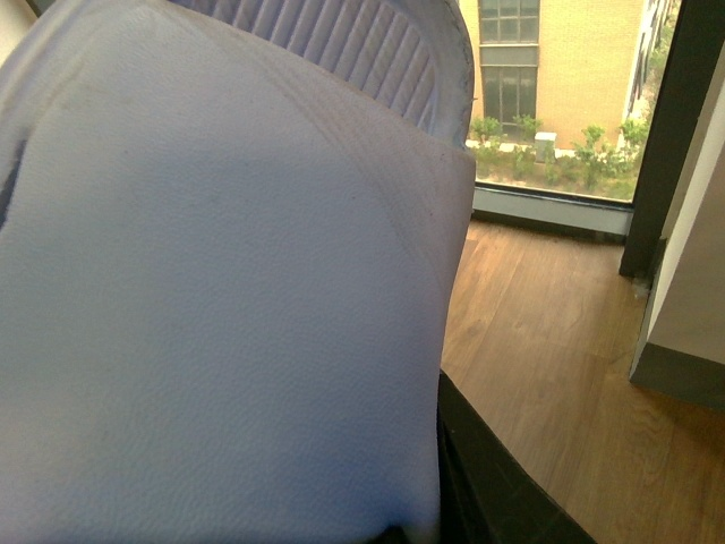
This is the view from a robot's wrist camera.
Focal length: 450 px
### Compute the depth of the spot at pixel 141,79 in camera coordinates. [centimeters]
Around 6.8 cm.

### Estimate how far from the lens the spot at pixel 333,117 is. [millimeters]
I'd estimate 71 mm.

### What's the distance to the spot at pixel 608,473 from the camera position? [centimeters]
Roughly 61.8 cm from the viewpoint.

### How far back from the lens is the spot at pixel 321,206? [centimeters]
Roughly 6.8 cm from the viewpoint.

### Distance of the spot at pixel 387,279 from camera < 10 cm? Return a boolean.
true

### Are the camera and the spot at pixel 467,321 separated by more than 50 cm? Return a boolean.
true

